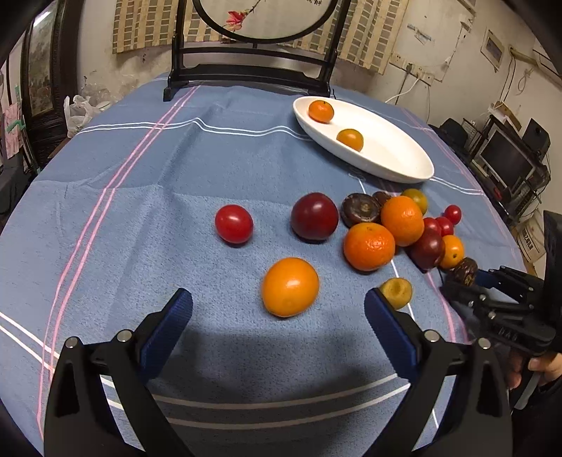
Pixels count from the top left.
Q1. Which direction, right or left, gets the white plate @ column 393, row 159 over to the orange @ column 290, row 287?
A1. left

Q2. i want the dark wooden screen stand @ column 252, row 75 where the orange @ column 290, row 287 is. how far left/right, up/down and forward/back in camera terms?
A2. right: 6.3cm, down: 37.9cm, back: 27.0cm

Q3. Should the white plate @ column 393, row 159 go down or up in the frame in order to reach the orange @ column 290, row 287?
A3. down

